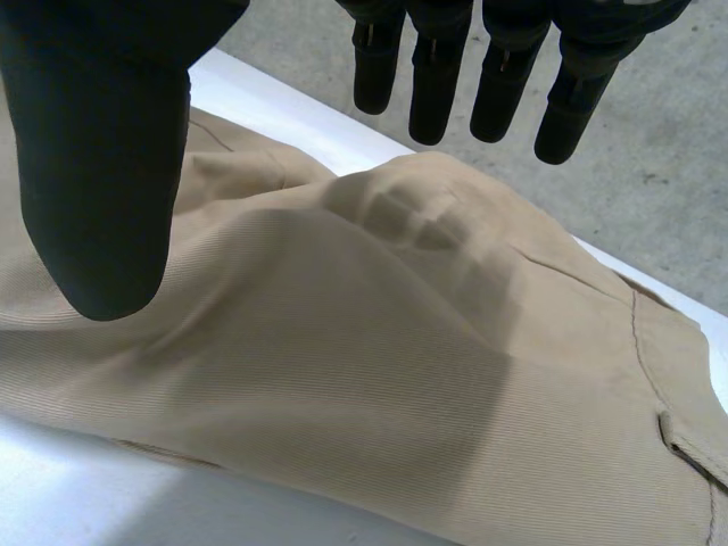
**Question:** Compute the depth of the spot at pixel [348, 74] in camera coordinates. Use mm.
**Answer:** 674

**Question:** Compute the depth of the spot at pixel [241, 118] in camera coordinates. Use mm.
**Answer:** 589

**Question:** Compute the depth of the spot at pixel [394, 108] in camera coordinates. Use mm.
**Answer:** 659

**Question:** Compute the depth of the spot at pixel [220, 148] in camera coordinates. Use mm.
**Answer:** 267

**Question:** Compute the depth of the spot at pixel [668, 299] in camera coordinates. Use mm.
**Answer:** 537

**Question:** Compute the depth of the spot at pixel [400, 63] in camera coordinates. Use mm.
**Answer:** 634

